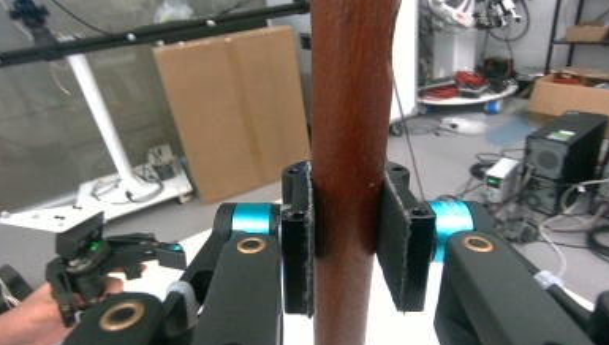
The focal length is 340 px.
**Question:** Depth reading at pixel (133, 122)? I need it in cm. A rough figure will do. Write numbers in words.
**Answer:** Two hundred fifty-four centimetres.

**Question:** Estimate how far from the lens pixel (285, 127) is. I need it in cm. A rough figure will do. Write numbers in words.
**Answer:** Two hundred twenty-two centimetres.

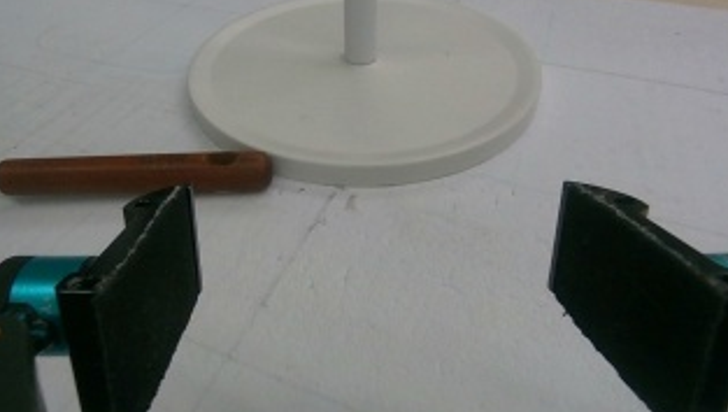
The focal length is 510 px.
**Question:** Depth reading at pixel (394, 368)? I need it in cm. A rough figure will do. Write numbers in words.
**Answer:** Seventeen centimetres.

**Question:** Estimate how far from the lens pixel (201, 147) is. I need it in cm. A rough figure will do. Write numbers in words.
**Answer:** Twenty-five centimetres.

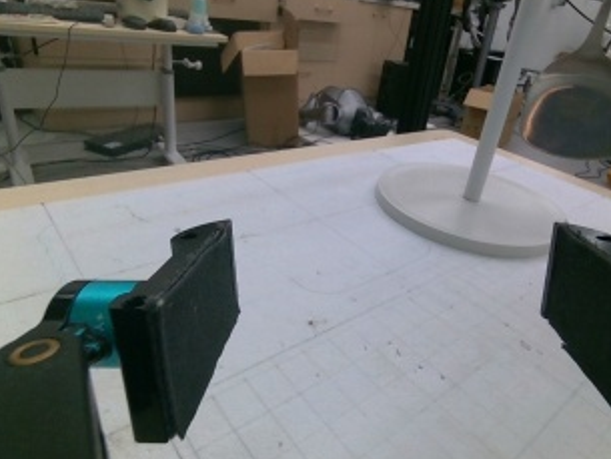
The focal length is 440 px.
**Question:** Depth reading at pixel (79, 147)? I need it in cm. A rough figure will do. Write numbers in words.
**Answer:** Two hundred twenty-one centimetres.

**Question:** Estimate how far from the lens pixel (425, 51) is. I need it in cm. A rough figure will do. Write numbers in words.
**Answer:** One hundred sixty-nine centimetres.

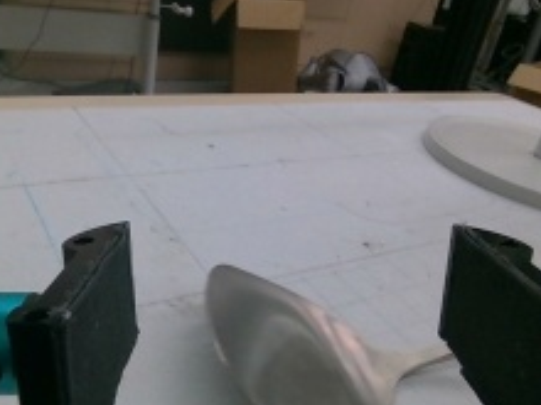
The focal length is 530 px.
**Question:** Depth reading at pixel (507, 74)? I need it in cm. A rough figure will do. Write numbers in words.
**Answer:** Three hundred seventy-two centimetres.

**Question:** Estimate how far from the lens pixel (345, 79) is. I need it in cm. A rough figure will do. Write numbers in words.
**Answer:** Two hundred seventy-two centimetres.

